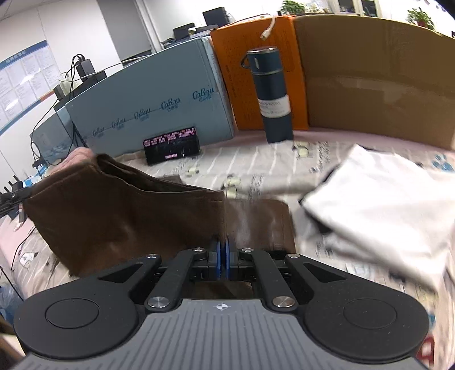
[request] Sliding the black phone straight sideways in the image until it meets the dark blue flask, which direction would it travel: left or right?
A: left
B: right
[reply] B
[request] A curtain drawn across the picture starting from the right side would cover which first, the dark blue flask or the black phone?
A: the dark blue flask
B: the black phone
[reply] A
